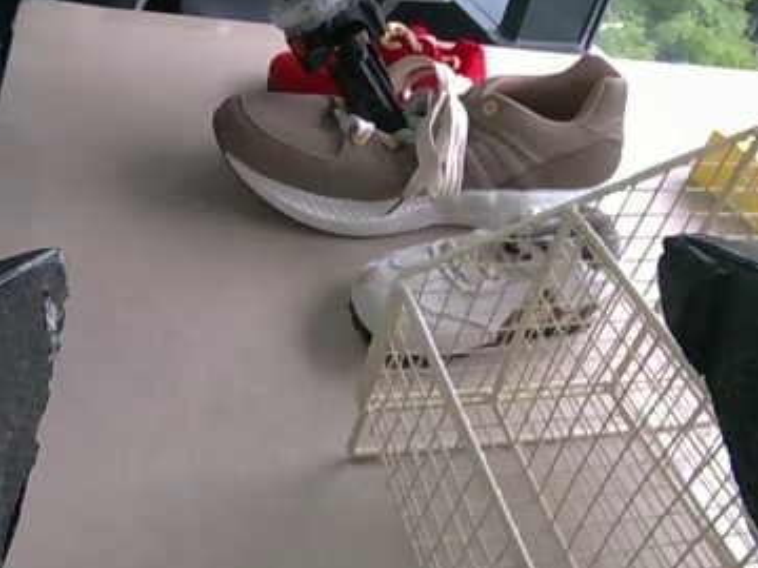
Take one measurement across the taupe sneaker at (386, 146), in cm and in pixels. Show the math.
Physical span ≈ 24.1 cm
Endpoints: (226, 158), (621, 129)
Apparent span = √((621 - 226)² + (158 - 129)²) = 396 px
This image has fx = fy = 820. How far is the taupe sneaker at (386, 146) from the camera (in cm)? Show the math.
Depth = focal length · physical span / apparent span = 820 · 24.1 / 396 = 49.9 cm
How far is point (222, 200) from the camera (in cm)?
51.1
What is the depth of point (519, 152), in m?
0.50
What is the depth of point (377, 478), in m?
0.37
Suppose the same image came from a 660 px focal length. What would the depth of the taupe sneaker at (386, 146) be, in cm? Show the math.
Depth = focal length · physical span / apparent span = 660 · 24.1 / 396 = 40.2 cm
